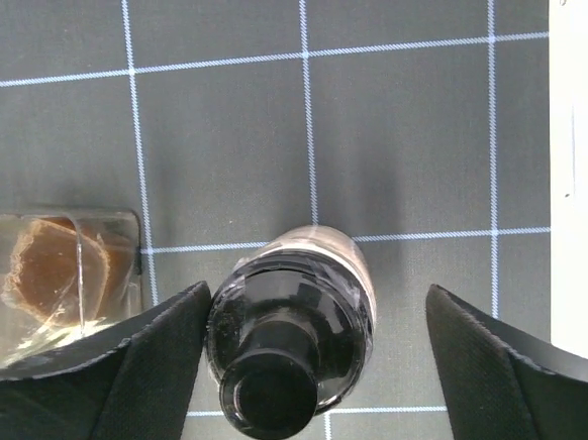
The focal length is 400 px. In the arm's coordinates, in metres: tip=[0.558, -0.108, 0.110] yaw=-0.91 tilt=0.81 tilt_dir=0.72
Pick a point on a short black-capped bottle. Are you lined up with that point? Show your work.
Short black-capped bottle: at (293, 315)
Spot straight below the gripper: (317, 289)
Offset right in the image ≈ -0.005 m
Offset up in the image ≈ -0.001 m
Image right, in the arm's axes = (cos(yaw), sin(yaw)) = (cos(-0.91), sin(-0.91)) = (0.614, -0.790)
Image up, in the arm's axes = (-sin(yaw), cos(yaw)) = (0.790, 0.614)
Move = offset right × image right + offset up × image up = -0.005 × (0.614, -0.790) + (-0.001) × (0.790, 0.614) = (-0.004, 0.003) m
New position = tip + move = (0.558, -0.108) + (-0.004, 0.003) = (0.554, -0.105) m
Length of the move = √((-0.004)² + 0.003²) = 0.005 m
Lined up (within 0.02 m)? 0.005 < 0.02, so yes
